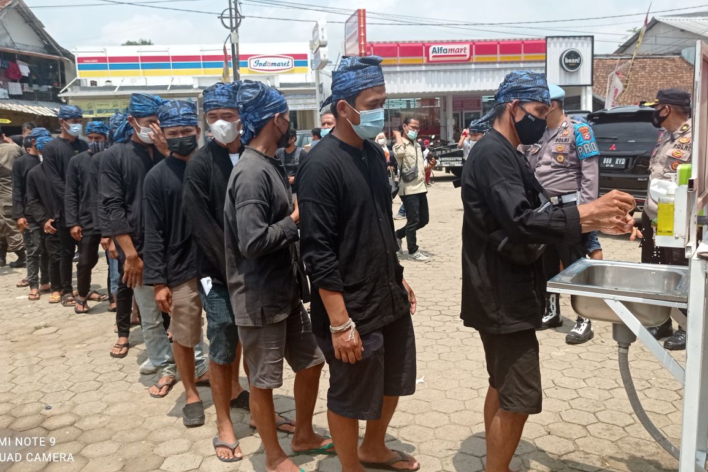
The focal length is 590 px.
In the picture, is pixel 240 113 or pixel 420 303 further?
pixel 420 303

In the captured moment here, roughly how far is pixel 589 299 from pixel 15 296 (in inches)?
290

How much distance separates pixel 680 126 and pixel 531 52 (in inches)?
954

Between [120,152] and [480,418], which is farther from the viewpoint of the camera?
[120,152]

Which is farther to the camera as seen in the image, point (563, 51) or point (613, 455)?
point (563, 51)

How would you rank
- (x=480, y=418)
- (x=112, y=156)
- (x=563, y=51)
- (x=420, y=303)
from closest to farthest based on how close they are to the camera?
(x=480, y=418)
(x=112, y=156)
(x=420, y=303)
(x=563, y=51)

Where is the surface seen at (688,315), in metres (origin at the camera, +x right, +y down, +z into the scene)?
(1.12, 0.27, 1.97)

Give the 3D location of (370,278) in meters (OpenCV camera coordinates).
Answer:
(0.08, 0.20, 2.72)

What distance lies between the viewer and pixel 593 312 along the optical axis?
2343 mm

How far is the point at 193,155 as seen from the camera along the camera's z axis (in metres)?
3.49

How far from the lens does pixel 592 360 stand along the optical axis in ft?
14.8

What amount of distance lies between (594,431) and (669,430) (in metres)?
0.43

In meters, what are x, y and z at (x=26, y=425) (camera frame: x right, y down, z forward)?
(-2.22, 1.28, 4.00)

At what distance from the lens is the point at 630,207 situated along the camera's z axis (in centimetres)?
228

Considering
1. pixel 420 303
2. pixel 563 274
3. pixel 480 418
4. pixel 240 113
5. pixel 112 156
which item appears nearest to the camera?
pixel 563 274

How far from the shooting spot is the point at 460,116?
28.6 m

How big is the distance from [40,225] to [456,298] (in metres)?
5.04

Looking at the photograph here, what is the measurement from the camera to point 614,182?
871cm

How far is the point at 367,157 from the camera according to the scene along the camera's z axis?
9.31 ft

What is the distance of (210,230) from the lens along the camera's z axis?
3.34 meters

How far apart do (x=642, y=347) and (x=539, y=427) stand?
1715 millimetres

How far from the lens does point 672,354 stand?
14.9ft

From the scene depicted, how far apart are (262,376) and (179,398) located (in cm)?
158
